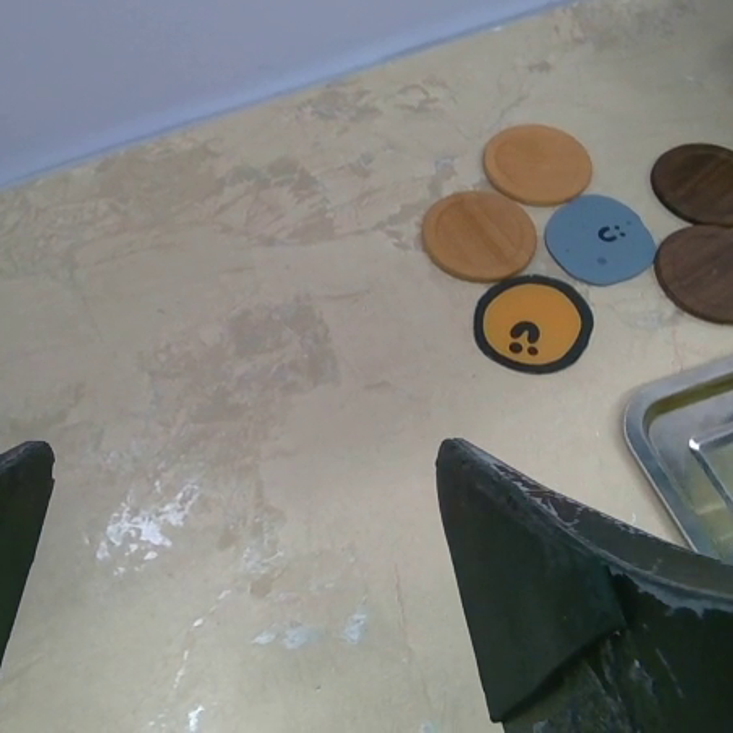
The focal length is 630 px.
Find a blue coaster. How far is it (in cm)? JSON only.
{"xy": [599, 239], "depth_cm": 50.5}
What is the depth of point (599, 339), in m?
0.465
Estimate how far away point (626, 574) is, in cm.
7.2
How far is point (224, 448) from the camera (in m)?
0.444
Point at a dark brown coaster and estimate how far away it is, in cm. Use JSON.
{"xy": [714, 271], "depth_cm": 48.0}
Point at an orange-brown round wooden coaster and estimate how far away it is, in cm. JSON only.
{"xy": [480, 237], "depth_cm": 50.8}
